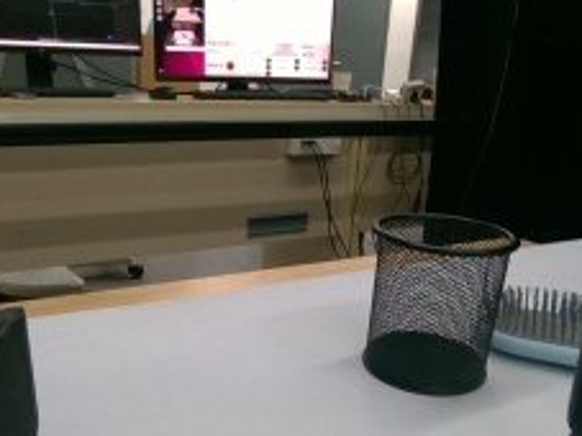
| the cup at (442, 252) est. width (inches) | 2.9 |
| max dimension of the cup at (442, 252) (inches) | 5.0 |
